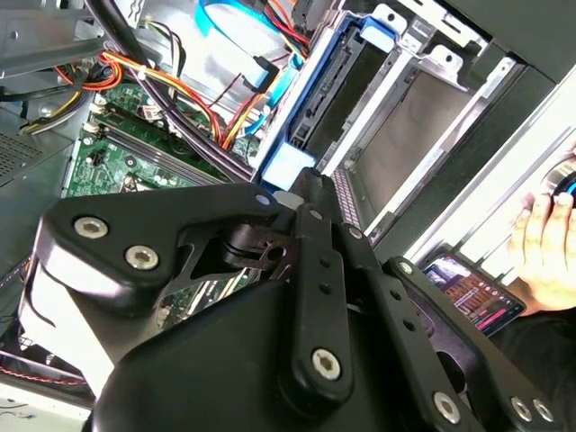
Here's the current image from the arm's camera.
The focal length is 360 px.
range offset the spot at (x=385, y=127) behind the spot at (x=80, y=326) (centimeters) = 26.3
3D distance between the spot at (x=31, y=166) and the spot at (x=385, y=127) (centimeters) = 31.2
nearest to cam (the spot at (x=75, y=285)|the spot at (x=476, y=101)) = spot at (x=75, y=285)
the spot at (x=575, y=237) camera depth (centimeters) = 34.7
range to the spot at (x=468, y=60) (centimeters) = 16.9
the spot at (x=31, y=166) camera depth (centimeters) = 29.9
